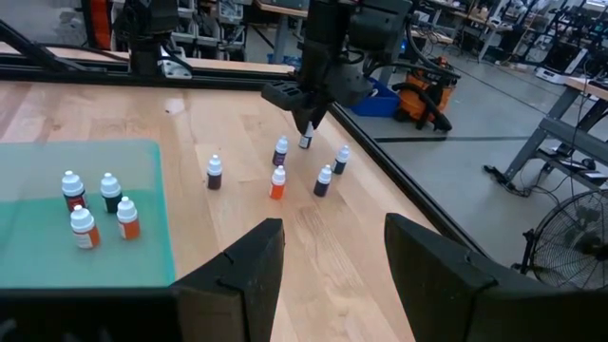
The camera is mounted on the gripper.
The spot at pixel (x=590, y=88) sits 6 ft from the camera.
Between the spot at pixel (x=384, y=251) and the spot at pixel (x=455, y=135), the lens is nearest to the spot at pixel (x=384, y=251).
The camera sees the spot at pixel (x=577, y=158) at a depth of 8 ft.
